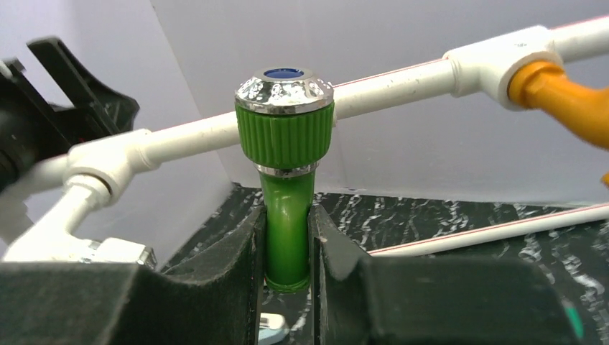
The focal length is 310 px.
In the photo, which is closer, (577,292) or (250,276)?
(250,276)

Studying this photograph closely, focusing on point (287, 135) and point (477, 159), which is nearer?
point (287, 135)

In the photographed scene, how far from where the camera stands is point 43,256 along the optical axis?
0.166 m

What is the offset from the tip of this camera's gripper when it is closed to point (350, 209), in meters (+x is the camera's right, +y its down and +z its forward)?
(0.113, 0.061, 0.579)

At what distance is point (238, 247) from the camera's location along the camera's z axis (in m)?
0.091

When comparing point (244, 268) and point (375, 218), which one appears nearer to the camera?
point (244, 268)

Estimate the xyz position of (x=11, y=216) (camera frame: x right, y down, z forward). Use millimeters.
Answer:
(-263, 37, 276)

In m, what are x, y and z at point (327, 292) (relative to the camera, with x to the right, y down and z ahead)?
(0.005, 0.025, 0.067)

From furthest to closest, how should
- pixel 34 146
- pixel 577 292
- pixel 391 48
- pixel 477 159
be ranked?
pixel 477 159 > pixel 391 48 > pixel 577 292 > pixel 34 146

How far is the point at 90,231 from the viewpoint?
63.0 centimetres

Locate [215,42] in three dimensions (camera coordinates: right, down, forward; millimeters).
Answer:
(-207, -310, 719)

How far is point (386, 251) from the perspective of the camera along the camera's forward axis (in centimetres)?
56.3

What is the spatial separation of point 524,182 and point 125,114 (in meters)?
0.683

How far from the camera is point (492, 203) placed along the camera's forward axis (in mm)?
627

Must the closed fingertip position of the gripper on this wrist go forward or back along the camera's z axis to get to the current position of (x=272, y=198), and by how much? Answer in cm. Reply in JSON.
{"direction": "back", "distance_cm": 2.3}

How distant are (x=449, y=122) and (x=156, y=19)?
705 millimetres

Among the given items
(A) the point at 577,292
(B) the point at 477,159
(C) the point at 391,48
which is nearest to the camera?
(A) the point at 577,292

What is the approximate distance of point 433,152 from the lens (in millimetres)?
647

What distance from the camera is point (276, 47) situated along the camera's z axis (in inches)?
26.12

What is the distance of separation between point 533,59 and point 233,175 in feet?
2.847

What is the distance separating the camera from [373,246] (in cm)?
61.1

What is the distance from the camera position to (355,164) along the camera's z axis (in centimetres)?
74.2

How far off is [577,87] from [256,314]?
7.36 inches

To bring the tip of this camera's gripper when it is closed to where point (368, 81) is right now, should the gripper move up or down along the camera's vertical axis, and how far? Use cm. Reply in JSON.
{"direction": "up", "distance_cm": 8.3}

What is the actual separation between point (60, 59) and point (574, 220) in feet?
2.341

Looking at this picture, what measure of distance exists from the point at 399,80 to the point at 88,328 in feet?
0.713

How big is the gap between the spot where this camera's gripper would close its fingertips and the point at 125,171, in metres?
0.153
